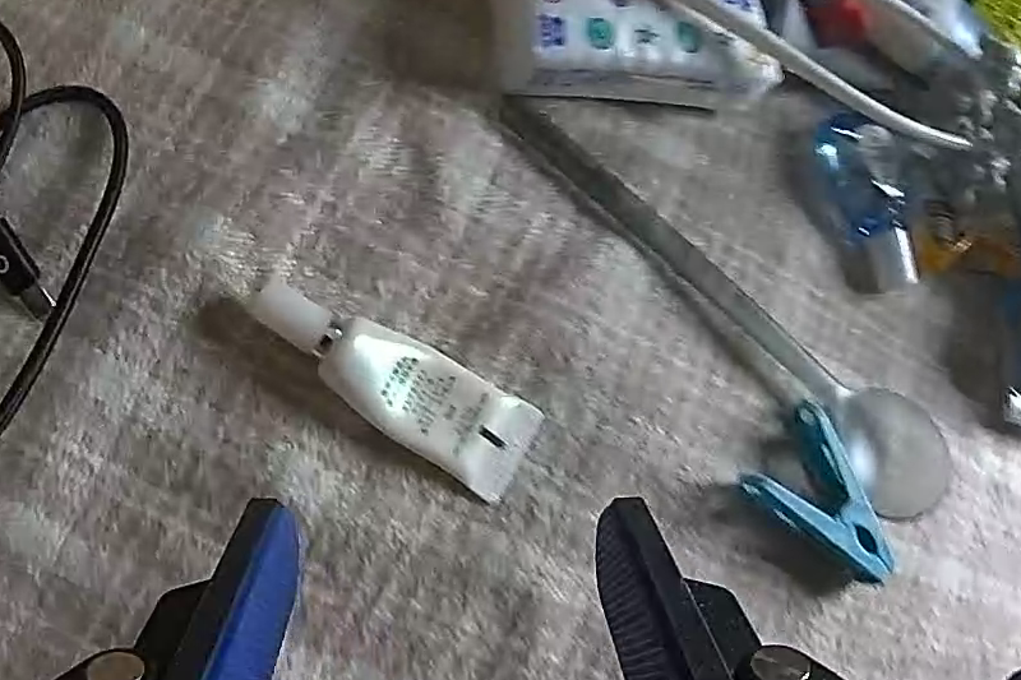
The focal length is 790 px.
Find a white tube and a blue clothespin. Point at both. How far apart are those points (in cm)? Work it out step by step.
White tube: pixel (417, 398), depth ≈ 17.6 cm
Blue clothespin: pixel (826, 513), depth ≈ 19.3 cm
Gap in the image plane ≈ 11.5 cm
Depth gap = 19.3 - 17.6 = 1.7 cm
Distance = √(gap in the image plane² + depth gap²) = √(11.5² + 1.7²) = 11.6 cm
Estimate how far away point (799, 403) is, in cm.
20.1
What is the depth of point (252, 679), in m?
0.09
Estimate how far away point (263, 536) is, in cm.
10.4
